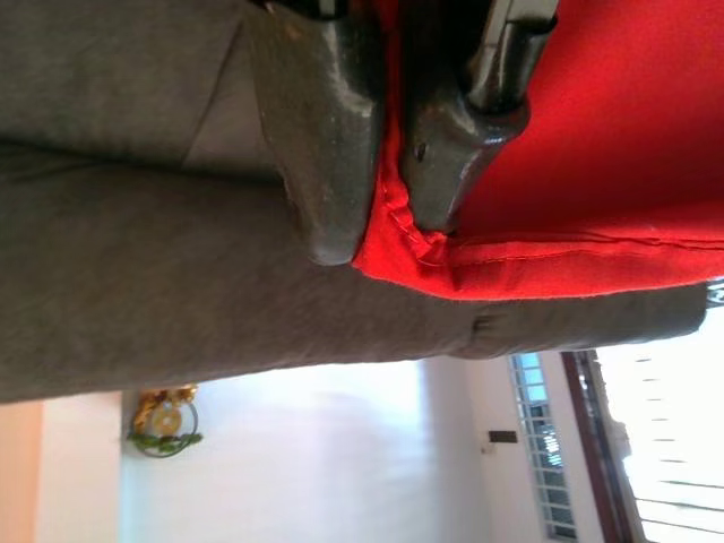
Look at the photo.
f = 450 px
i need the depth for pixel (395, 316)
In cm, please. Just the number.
55
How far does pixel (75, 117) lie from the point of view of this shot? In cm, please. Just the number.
39
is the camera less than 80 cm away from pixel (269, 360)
yes
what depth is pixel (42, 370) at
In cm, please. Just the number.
37
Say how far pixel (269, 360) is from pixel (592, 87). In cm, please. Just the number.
45
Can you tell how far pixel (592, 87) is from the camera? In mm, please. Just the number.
97
